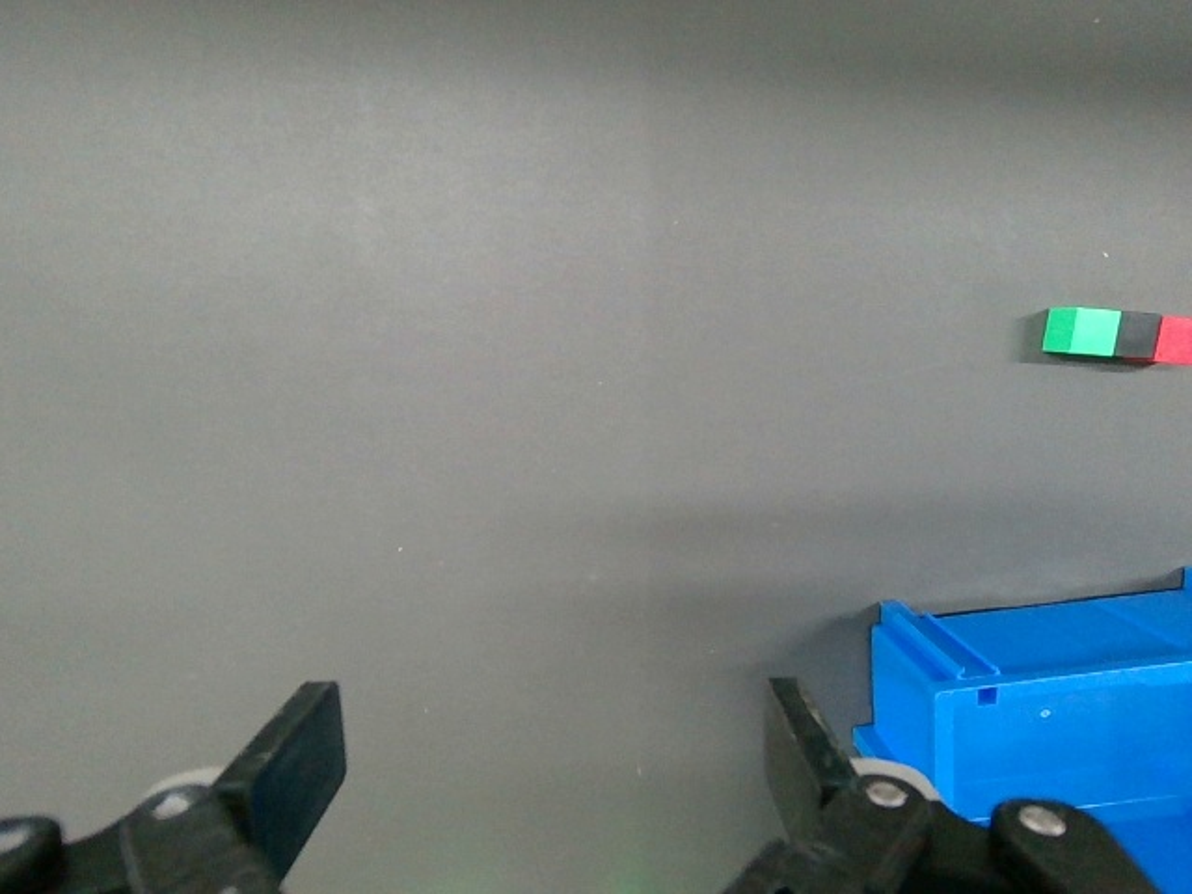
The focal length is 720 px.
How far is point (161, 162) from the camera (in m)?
0.525
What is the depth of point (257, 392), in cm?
55.9
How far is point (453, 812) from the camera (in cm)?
63.5
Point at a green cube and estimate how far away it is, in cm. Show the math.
Pixel: (1077, 330)
Edges: (1080, 355), (1083, 309)
Size in the image = sqrt((1083 - 1080)**2 + (355 - 309)**2) = 46 px
Actual size ~ 3.5 cm
Depth = focal length * actual size / size in the image = 720 * 3.5 / 46 = 54.8 cm
